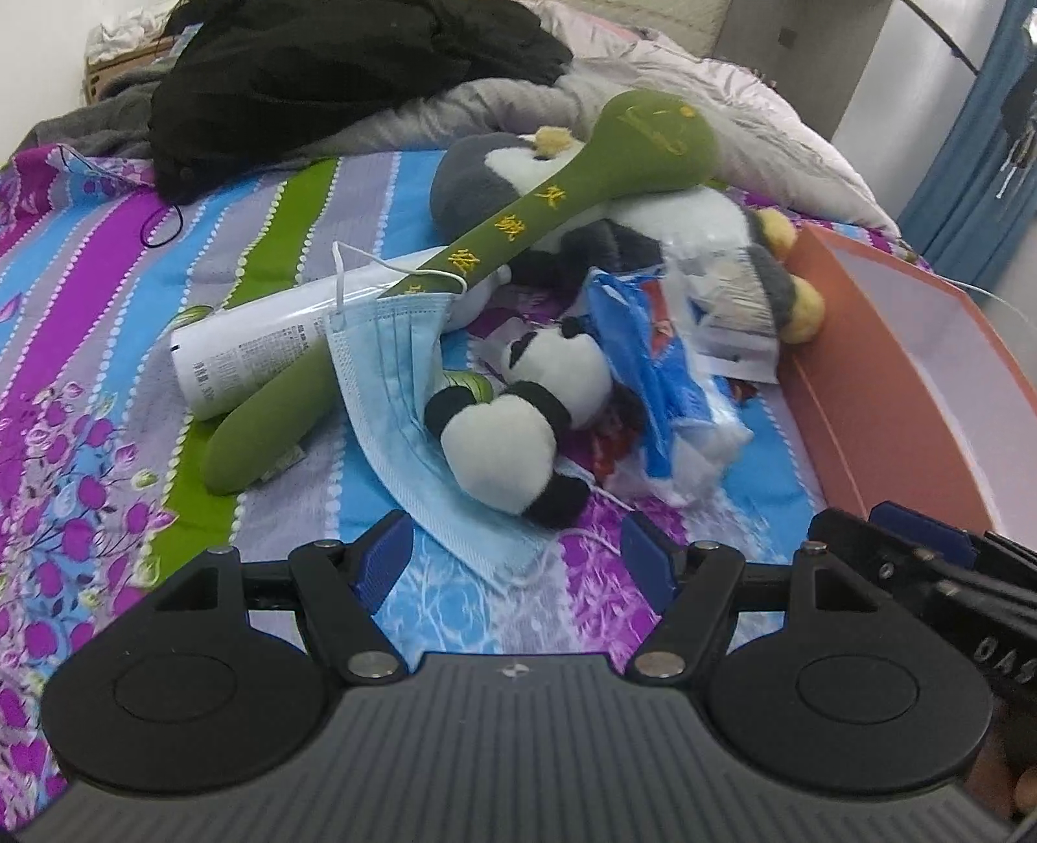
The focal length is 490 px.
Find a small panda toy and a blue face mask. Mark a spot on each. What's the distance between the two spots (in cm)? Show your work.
Small panda toy: at (498, 446), depth ≈ 23.1 cm
Blue face mask: at (383, 344), depth ≈ 25.2 cm
Difference in the image plane ≈ 8.2 cm
Depth difference = 25.2 - 23.1 = 2.1 cm
Straight-line distance = √(difference in the image plane² + depth difference²) = √(8.2² + 2.1²) = 8.5 cm
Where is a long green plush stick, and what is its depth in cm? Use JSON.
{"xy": [649, 141], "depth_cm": 30.4}
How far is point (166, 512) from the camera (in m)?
0.21
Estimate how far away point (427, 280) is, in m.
0.27
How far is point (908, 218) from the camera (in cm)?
166.2
